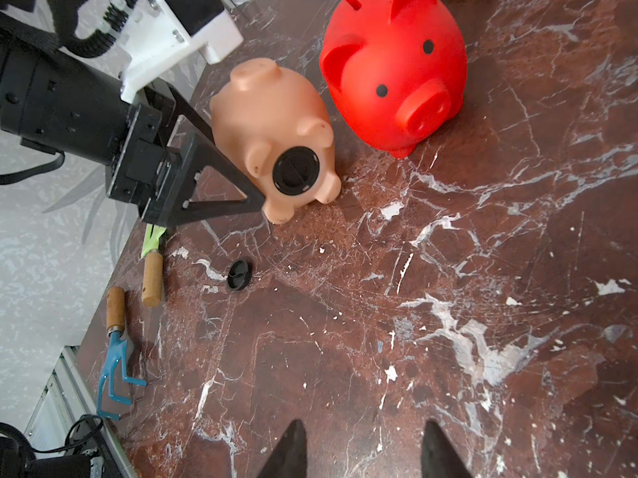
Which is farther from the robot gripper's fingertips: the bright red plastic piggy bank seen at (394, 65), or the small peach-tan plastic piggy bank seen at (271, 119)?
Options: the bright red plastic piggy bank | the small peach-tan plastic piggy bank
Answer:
the small peach-tan plastic piggy bank
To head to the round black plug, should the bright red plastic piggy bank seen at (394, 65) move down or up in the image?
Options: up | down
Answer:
down
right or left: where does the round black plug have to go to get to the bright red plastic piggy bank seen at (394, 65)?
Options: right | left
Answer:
right
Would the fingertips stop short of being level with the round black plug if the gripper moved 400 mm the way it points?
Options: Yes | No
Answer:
No
